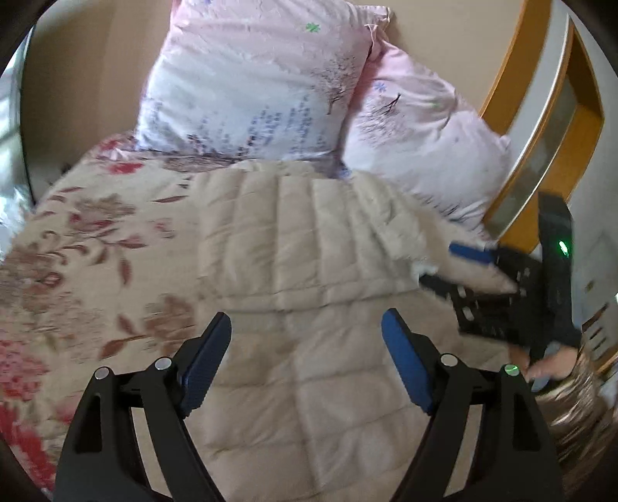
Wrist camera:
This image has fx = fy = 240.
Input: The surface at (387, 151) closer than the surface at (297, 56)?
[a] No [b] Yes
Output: [a]
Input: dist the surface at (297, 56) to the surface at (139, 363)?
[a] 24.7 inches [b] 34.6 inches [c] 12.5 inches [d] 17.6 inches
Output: [d]
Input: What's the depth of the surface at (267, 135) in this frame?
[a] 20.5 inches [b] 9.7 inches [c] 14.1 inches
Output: [c]
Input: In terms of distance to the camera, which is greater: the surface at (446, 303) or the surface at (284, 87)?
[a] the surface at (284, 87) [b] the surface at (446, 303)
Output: [a]
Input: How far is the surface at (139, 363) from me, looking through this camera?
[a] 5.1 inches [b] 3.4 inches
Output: [a]
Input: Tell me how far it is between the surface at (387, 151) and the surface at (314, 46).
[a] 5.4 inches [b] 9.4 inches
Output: [b]
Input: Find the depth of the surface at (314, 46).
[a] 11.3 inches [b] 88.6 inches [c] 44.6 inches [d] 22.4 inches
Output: [a]
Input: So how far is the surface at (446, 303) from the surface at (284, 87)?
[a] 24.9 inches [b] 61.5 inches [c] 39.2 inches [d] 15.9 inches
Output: [d]
